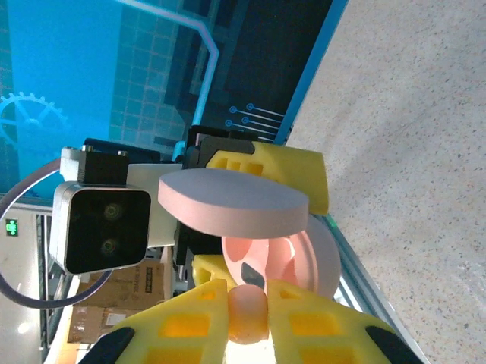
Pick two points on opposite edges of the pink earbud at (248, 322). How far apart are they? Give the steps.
True size ≈ 1.6 cm
Endpoints: (248, 284), (248, 343)
Apparent size = 343 - 284 = 59 px
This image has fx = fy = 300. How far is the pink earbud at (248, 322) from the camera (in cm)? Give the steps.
Distance from the camera = focal length · true size / apparent size = 300 · 1.6 / 59 = 8.1 cm
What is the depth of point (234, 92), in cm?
71.9
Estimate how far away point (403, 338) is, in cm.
35.1
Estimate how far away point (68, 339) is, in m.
1.81
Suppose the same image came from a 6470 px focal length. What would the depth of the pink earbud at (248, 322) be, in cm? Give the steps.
Distance from the camera = focal length · true size / apparent size = 6470 · 1.6 / 59 = 175.5 cm
